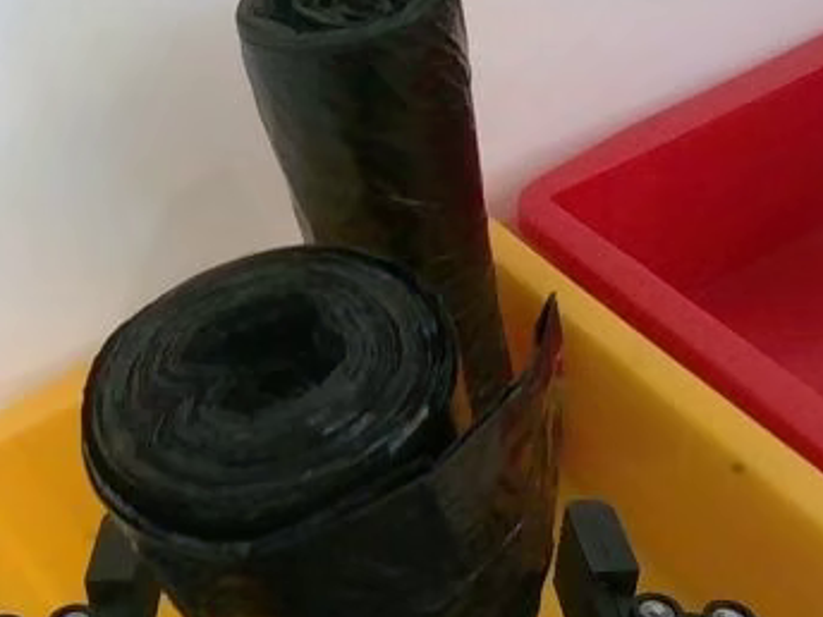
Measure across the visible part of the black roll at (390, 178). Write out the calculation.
True size ≈ 3.9 cm
Endpoints: (293, 192), (476, 167)
Size in the image = √((476 - 293)² + (192 - 167)²) = 185 px
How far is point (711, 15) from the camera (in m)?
0.307
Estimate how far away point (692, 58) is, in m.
0.315
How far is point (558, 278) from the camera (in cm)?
25.7
